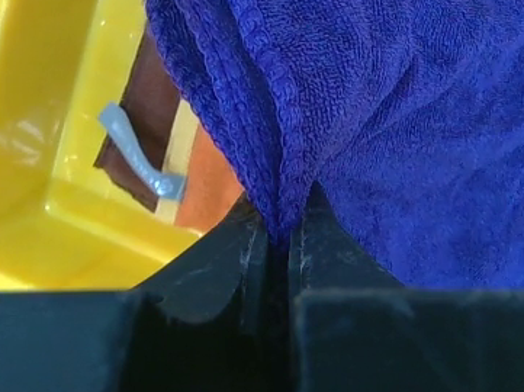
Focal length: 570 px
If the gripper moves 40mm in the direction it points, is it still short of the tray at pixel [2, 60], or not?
yes
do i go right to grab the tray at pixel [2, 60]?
no
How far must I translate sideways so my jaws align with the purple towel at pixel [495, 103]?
75mm right, roughly.
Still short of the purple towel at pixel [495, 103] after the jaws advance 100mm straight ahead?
no
